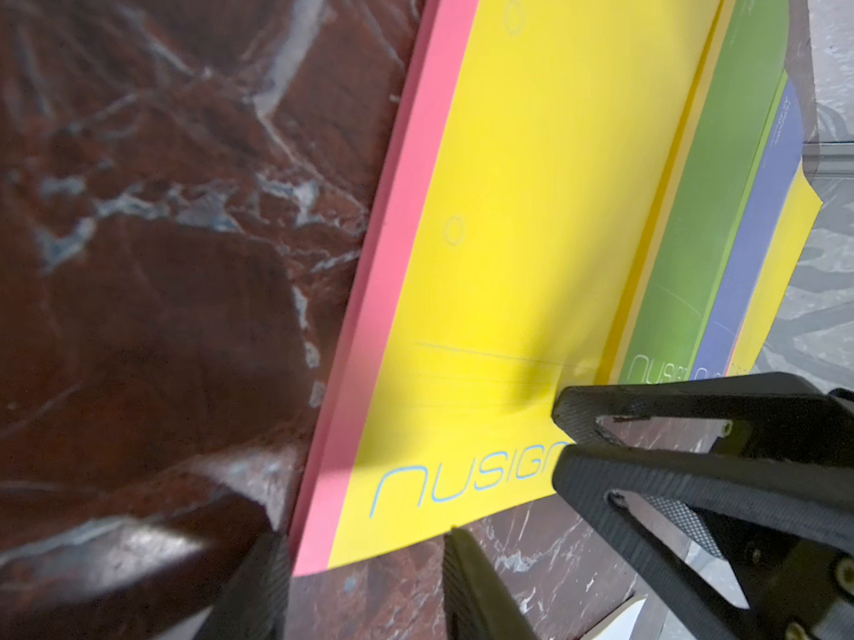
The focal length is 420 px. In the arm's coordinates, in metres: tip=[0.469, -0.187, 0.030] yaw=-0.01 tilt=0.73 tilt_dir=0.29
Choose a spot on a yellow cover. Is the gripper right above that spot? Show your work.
Yellow cover: at (597, 12)
Going straight down, the gripper lands at: (336, 523)
Offset right in the image ≈ 0.091 m
Offset up in the image ≈ 0.119 m
Image right, in the arm's axes = (cos(yaw), sin(yaw)) = (cos(-0.01), sin(-0.01)) = (1.000, -0.010)
Image up, in the arm's axes = (-sin(yaw), cos(yaw)) = (0.010, 1.000)
Move = offset right * image right + offset up * image up = 0.091 * (1.000, -0.010) + 0.119 * (0.010, 1.000) = (0.092, 0.118) m
Goal = tip + move = (0.469, -0.187) + (0.092, 0.118) = (0.561, -0.069) m
Distance to move = sqrt(0.092^2 + 0.118^2) = 0.150 m
Lined up (within 0.02 m)? 0.150 >= 0.02, so no
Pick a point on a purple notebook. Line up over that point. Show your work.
Purple notebook: at (786, 138)
Going straight down, the gripper lands at: (336, 523)
Offset right in the image ≈ 0.393 m
Offset up in the image ≈ 0.103 m
Image right, in the arm's axes = (cos(yaw), sin(yaw)) = (cos(-0.01), sin(-0.01)) = (1.000, -0.010)
Image up, in the arm's axes = (-sin(yaw), cos(yaw)) = (0.010, 1.000)
Move = offset right * image right + offset up * image up = 0.393 * (1.000, -0.010) + 0.103 * (0.010, 1.000) = (0.394, 0.099) m
Goal = tip + move = (0.469, -0.187) + (0.394, 0.099) = (0.863, -0.088) m
Distance to move = sqrt(0.394^2 + 0.099^2) = 0.406 m
Lined up before moving (within 0.02 m)? 0.406 >= 0.02, so no
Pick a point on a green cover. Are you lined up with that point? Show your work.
Green cover: at (748, 79)
Going straight down, the gripper lands at: (336, 523)
Offset right in the image ≈ 0.256 m
Offset up in the image ≈ 0.123 m
Image right, in the arm's axes = (cos(yaw), sin(yaw)) = (cos(-0.01), sin(-0.01)) = (1.000, -0.010)
Image up, in the arm's axes = (-sin(yaw), cos(yaw)) = (0.010, 1.000)
Move = offset right * image right + offset up * image up = 0.256 * (1.000, -0.010) + 0.123 * (0.010, 1.000) = (0.257, 0.120) m
Goal = tip + move = (0.469, -0.187) + (0.257, 0.120) = (0.726, -0.067) m
Distance to move = sqrt(0.257^2 + 0.120^2) = 0.284 m
Lined up (within 0.02 m)? 0.284 >= 0.02, so no
